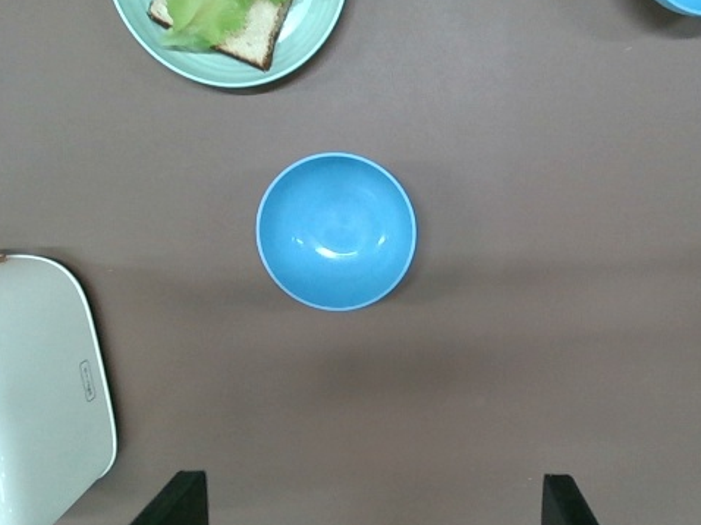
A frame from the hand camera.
For the blue bowl seen at (336, 220), the width is 5.3 inches.
The depth at the blue bowl seen at (336, 220) is 20.3 inches.
